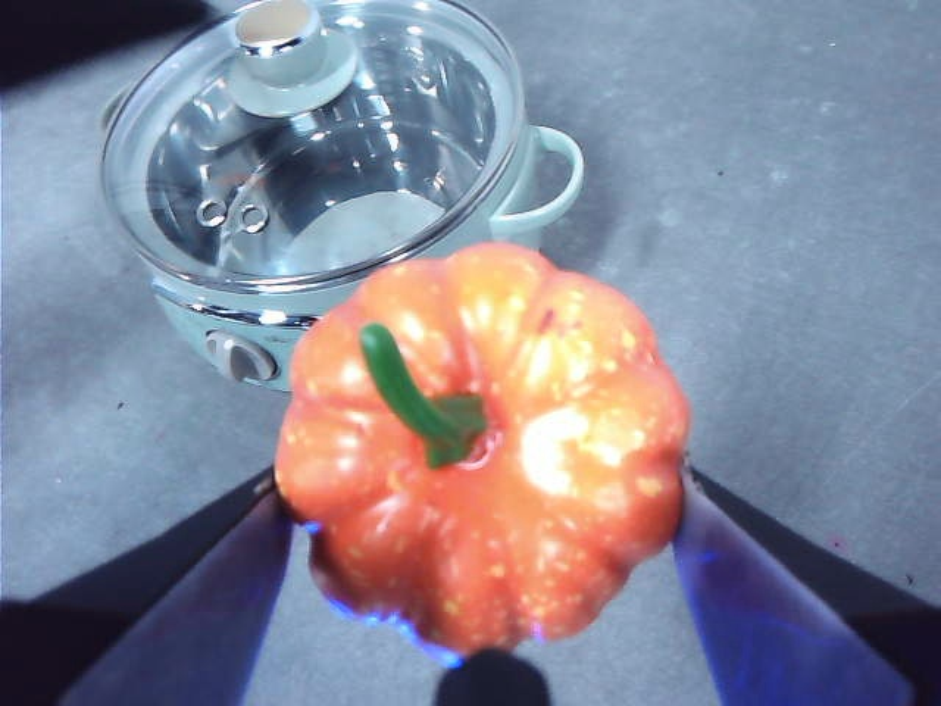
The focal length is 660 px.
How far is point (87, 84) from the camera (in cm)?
64.1
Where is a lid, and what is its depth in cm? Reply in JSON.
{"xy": [309, 143], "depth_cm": 47.8}
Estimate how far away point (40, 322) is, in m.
0.498
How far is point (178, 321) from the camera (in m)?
0.369
